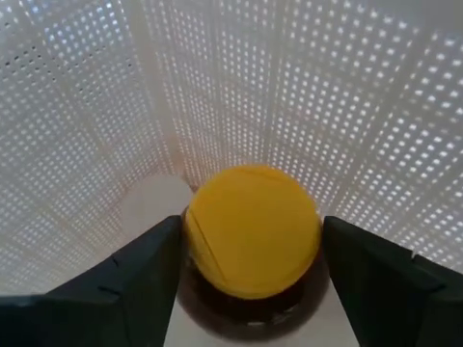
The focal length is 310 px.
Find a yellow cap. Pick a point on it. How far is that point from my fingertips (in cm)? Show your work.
Where the fingertips would meet: at (258, 228), depth ≈ 10.9 cm
Yellow cap: at (253, 220), depth ≈ 10.0 cm
Forward = object depth − fingertip depth = 10.0 − 10.9 = -0.9 cm
Right of the fingertips ≈ -0.3 cm
Down from the fingertips ≈ -0.4 cm
Distance = √(forward² + right² + down²) = √((-0.9)² + (-0.3)² + (-0.4)²) = 1.0 cm
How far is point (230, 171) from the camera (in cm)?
10.7
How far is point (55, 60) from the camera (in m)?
0.129
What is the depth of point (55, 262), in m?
0.186
